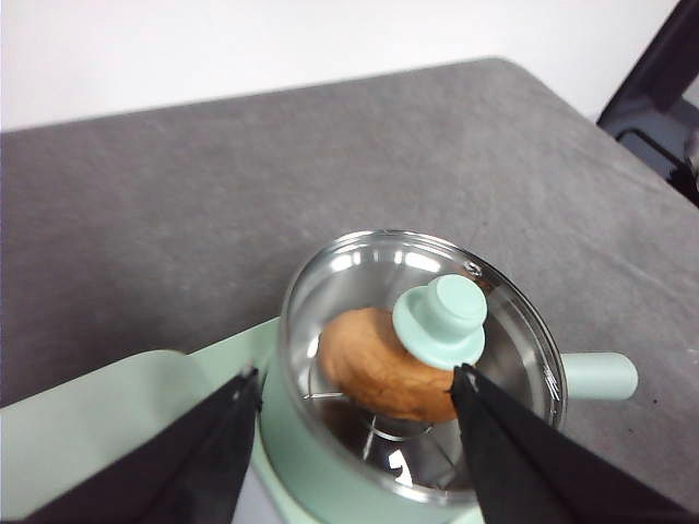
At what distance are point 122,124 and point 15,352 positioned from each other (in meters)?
0.265

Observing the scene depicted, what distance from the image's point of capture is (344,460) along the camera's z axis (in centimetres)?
22.3

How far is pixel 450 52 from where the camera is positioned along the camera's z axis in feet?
2.605

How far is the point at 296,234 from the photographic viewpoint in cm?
48.5

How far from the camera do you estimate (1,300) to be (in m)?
0.365

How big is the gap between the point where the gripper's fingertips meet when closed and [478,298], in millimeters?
131

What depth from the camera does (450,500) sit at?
0.734 ft

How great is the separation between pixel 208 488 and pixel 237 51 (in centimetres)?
55.4

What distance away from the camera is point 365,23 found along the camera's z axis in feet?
2.102

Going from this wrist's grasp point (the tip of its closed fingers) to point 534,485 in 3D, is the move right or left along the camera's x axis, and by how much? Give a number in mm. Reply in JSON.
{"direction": "right", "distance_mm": 26}

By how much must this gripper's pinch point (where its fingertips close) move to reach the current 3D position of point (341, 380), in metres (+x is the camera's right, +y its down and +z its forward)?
(-0.009, 0.030, 0.128)

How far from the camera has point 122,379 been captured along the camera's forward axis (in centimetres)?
26.9

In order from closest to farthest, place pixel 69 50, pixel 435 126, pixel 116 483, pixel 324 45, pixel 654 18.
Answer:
pixel 116 483, pixel 69 50, pixel 324 45, pixel 435 126, pixel 654 18

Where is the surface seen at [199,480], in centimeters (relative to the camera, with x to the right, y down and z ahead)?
(-2.7, 3.8, 8.7)

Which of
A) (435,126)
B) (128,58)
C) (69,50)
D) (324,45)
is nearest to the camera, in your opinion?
(69,50)

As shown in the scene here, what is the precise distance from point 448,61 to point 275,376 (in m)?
0.701

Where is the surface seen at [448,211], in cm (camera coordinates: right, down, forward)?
(10.5, -6.0, 57.4)

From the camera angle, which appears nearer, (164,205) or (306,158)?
(164,205)

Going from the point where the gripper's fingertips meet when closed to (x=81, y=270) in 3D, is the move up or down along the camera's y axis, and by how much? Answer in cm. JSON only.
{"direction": "up", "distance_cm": 2.4}

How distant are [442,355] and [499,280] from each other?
0.096 metres

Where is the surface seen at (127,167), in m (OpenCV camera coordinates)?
(-0.221, -0.091, 0.478)

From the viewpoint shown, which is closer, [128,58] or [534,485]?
[534,485]

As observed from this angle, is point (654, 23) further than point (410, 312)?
Yes

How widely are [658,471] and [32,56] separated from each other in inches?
25.84

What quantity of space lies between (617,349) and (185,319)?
42.0cm

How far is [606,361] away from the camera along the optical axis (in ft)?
1.084

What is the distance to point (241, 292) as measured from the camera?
0.425 m
